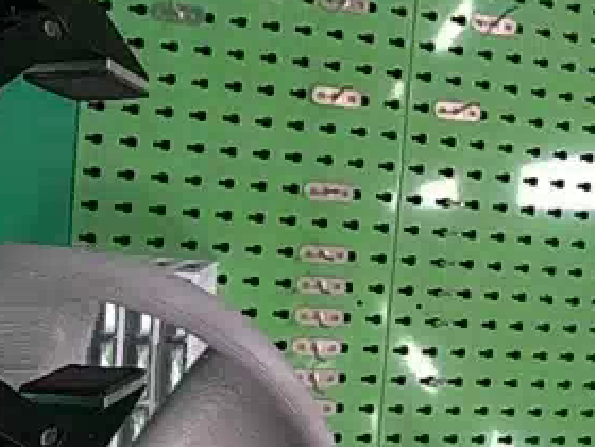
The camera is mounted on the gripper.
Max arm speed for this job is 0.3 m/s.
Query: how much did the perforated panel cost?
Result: Can't tell the panel's cost from a photo.
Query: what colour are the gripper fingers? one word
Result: Black
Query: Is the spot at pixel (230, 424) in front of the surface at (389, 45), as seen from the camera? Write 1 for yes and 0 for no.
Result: 1
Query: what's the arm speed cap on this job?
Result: The arm speed is capped at 0.3 m/s.
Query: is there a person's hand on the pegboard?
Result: No, no hand there.
